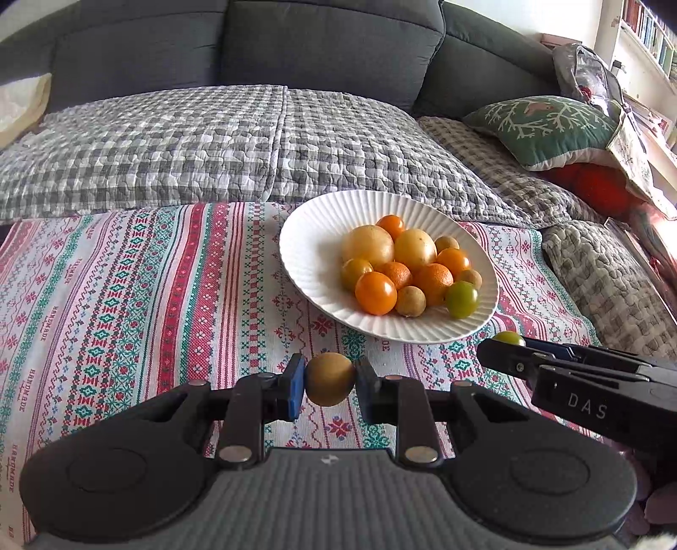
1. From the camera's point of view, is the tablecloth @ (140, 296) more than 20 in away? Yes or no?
No.
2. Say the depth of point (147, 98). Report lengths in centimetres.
56.5 cm.
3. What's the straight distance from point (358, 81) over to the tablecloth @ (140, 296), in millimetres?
I'd say 753 mm.
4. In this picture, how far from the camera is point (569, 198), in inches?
16.9 in.
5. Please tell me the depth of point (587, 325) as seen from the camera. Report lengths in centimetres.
Roughly 29.6 cm from the viewpoint.
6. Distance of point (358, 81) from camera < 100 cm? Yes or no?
Yes.
